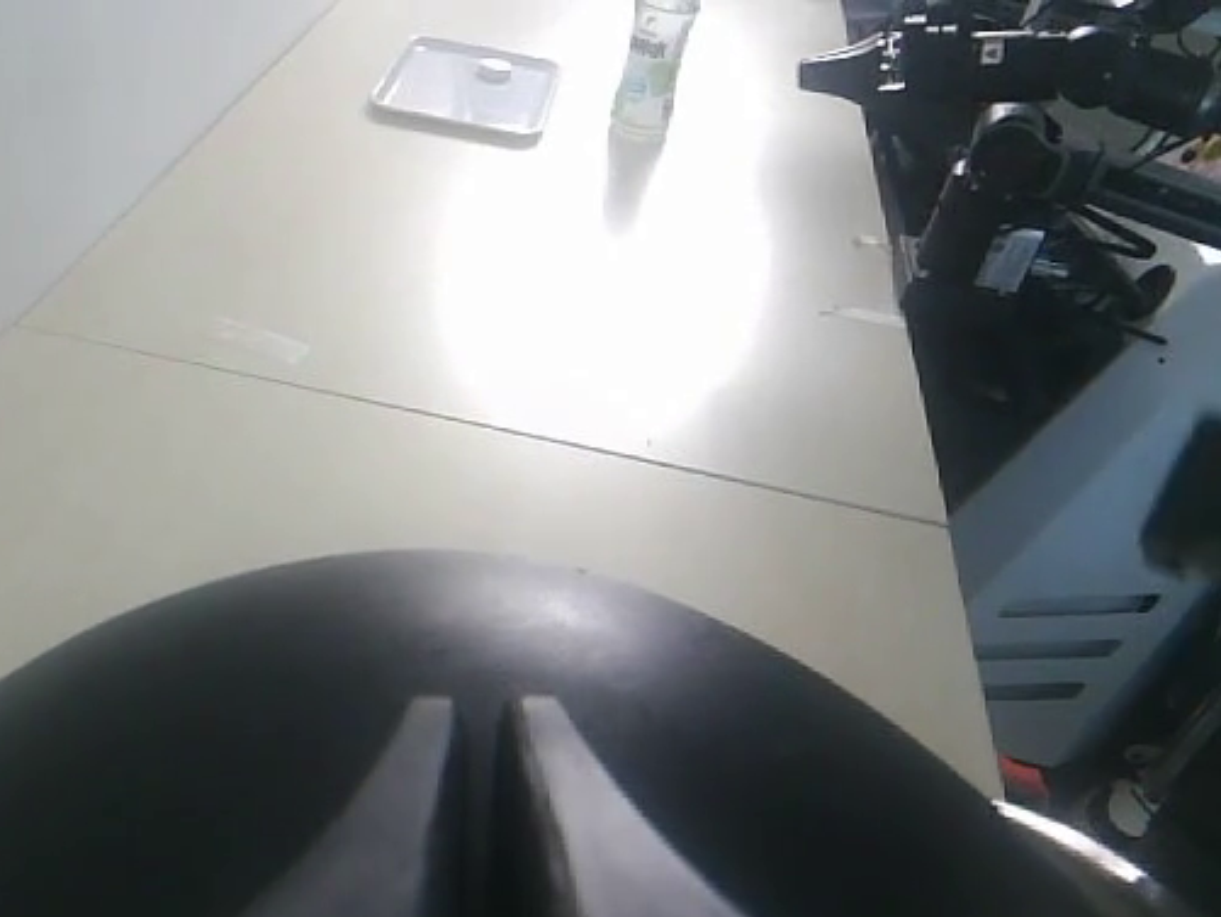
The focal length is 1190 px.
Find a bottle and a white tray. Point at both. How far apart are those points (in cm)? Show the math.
Bottle: pixel (648, 64), depth ~ 120.1 cm
White tray: pixel (465, 88), depth ~ 126.4 cm
Gap across the image ~ 18.3 cm
Depth gap = 126.4 - 120.1 = 6.3 cm
Total distance = sqrt(gap across the image**2 + depth gap**2) = sqrt(18.3**2 + 6.3**2) = 19.4 cm
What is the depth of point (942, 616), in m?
0.717
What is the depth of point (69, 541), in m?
0.700
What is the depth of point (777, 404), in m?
0.872
